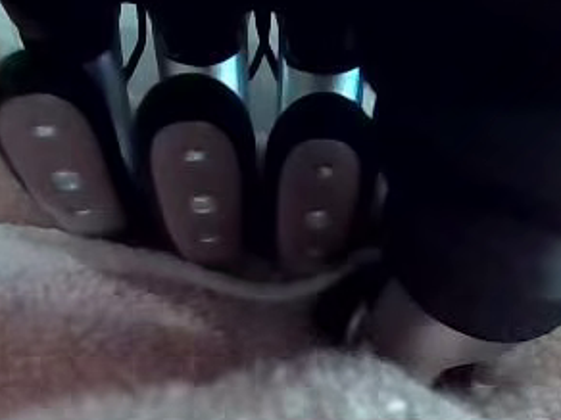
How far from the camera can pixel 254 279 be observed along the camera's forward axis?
0.108 meters

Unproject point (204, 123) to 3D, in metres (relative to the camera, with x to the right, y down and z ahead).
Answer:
(-0.011, -0.013, 0.091)

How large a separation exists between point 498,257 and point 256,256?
0.046 metres

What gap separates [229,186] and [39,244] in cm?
4.1

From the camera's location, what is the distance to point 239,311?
0.104m

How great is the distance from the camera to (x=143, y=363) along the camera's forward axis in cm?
9.5

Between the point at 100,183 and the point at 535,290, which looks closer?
the point at 535,290

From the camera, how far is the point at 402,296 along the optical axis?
0.090m

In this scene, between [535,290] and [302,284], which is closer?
[535,290]

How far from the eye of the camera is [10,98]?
0.093 meters

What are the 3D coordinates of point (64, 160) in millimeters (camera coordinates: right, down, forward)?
(-35, -8, 100)

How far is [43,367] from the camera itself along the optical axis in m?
0.094

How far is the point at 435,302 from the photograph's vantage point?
3.40 inches

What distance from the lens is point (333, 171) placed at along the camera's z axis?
9.2cm

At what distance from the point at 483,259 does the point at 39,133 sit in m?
0.071

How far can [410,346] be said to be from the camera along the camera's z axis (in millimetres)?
93

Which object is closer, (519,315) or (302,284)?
(519,315)

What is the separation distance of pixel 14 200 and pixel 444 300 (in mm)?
88

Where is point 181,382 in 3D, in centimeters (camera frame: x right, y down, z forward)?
(-1.6, 2.8, 9.3)

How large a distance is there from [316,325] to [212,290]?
2.0cm
